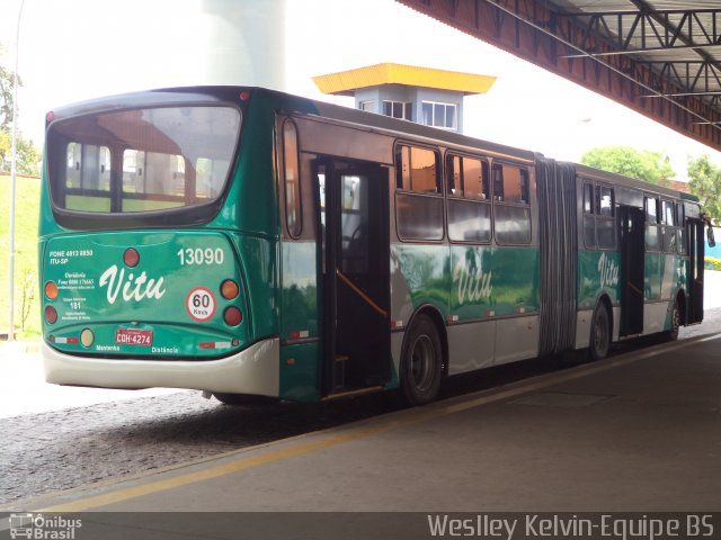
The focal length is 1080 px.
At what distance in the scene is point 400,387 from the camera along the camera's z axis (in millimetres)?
10820

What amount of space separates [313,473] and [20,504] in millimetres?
1857

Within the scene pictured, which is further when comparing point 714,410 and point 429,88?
point 429,88

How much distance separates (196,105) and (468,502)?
4.46 metres

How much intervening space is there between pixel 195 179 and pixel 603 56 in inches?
723

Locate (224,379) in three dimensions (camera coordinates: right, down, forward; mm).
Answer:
(-1114, 901, 8898)

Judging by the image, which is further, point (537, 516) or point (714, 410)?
point (714, 410)

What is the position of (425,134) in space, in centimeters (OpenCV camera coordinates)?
(69, -144, 1147)

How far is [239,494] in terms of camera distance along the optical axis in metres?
6.54

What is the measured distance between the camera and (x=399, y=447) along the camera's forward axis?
817 cm

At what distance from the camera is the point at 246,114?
9000mm

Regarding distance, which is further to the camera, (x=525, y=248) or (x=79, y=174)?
(x=525, y=248)

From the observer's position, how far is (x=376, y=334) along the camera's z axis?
10398 mm

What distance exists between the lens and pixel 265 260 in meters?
8.98

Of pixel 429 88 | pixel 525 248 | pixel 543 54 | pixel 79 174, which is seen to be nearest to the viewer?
pixel 79 174

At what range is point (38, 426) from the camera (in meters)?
10.2

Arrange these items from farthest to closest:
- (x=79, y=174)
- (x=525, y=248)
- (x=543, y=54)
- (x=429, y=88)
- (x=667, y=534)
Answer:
1. (x=429, y=88)
2. (x=543, y=54)
3. (x=525, y=248)
4. (x=79, y=174)
5. (x=667, y=534)

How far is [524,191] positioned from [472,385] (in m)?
2.56

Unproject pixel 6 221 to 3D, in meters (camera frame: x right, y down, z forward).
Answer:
(-16.39, -2.27, 50.16)

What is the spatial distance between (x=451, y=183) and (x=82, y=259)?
419cm

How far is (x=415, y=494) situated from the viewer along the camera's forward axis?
6.59 m

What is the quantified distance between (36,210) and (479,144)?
148 ft

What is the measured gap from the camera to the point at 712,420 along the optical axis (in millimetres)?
9570
